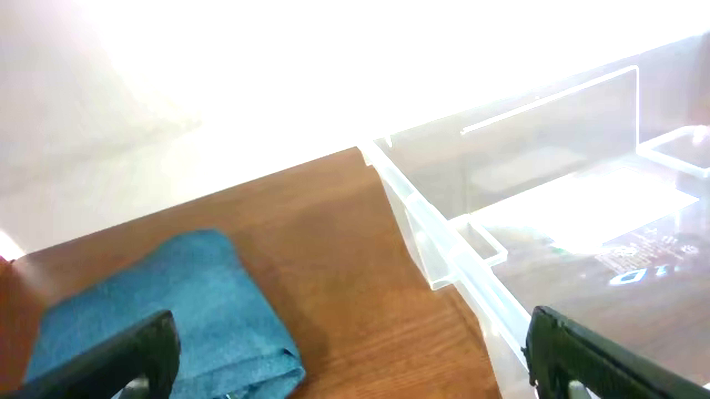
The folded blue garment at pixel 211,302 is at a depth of 12 inches.
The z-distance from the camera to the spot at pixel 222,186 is 25 inches.
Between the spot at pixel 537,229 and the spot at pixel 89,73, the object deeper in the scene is the spot at pixel 89,73.
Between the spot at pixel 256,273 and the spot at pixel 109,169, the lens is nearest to the spot at pixel 256,273.
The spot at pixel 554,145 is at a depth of 14 inches.
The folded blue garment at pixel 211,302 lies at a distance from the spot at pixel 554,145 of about 14 inches.
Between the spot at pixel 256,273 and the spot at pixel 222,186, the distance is 11 inches.
